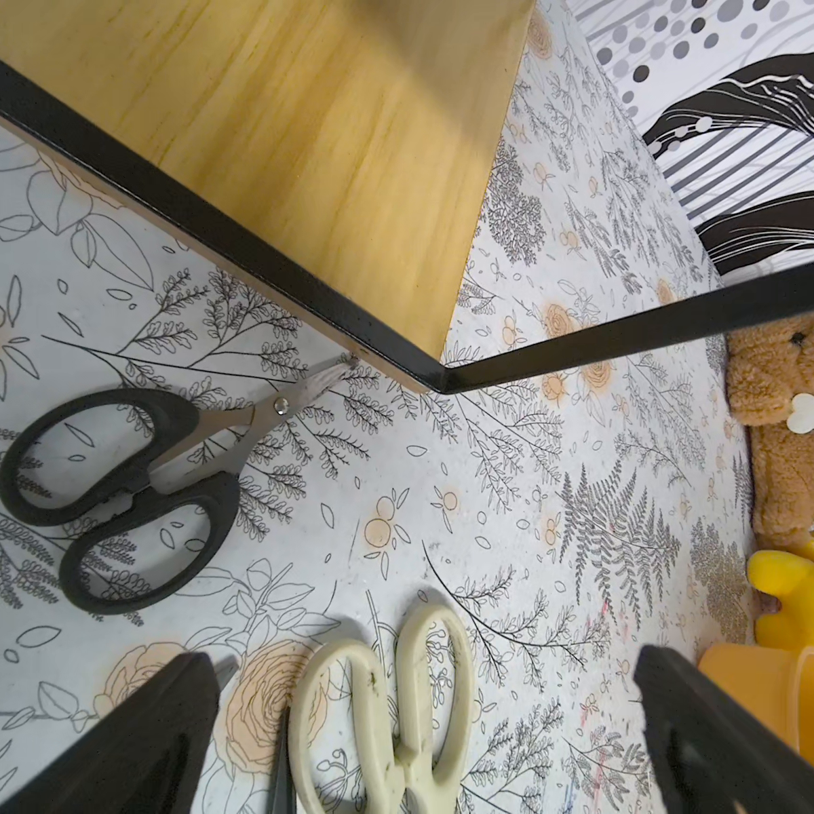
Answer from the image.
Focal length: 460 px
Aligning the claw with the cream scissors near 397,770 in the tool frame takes 7 mm left and 105 mm down.
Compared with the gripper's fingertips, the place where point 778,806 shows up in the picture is lower.
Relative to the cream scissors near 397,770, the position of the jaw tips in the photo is higher.
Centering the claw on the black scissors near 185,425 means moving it 73 mm left and 18 mm up.
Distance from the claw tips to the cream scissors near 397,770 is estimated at 112 mm.
